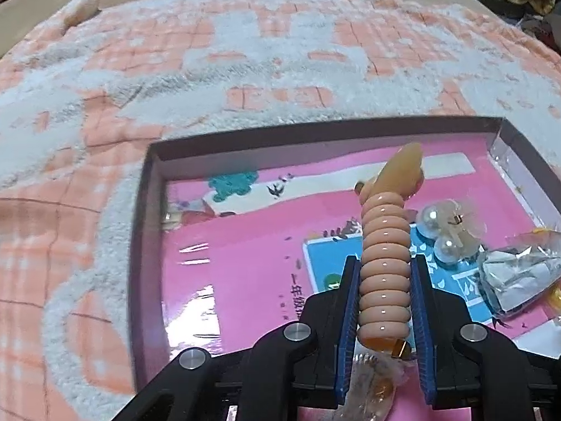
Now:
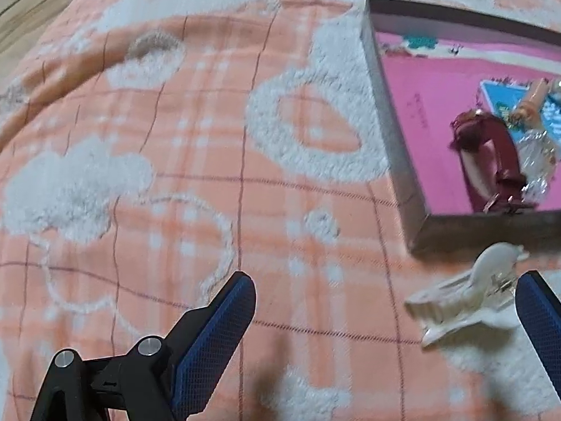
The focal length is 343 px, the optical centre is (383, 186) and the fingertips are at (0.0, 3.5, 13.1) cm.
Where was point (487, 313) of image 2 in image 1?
out of view
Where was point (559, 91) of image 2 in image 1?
[431, 227]
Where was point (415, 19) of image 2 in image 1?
[225, 154]
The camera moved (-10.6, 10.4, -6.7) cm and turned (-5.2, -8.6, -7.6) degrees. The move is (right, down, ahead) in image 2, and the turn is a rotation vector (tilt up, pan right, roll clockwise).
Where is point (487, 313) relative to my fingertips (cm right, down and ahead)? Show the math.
Match in image 1: out of view, so can't triangulate
Estimated depth ≈ 14.1 cm
Right of the camera ≈ 4.7 cm
Down from the camera ≈ 5.7 cm
Offset = (right, down, depth) − fingertips = (4.7, 5.7, 14.1) − (0.0, 3.5, 13.1) = (4.7, 2.2, 1.0) cm
Between the fingers? no
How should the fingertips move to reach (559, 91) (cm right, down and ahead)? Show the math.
Match in image 1: (431, 227)
Lens distortion: too large to triangulate
Estimated depth ≈ 28.5 cm
Right of the camera ≈ 16.6 cm
Down from the camera ≈ -8.9 cm
Offset = (right, down, depth) − fingertips = (16.6, -8.9, 28.5) − (0.0, 3.5, 13.1) = (16.6, -12.4, 15.4) cm
Between the fingers? no
